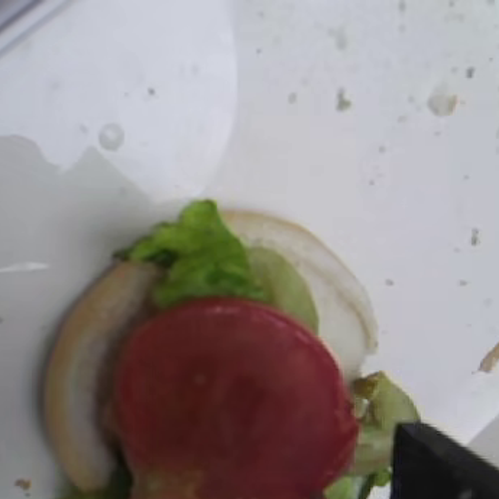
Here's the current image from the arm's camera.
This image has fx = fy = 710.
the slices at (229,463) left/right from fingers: Right by 1.1 cm
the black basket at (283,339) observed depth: Not in frame
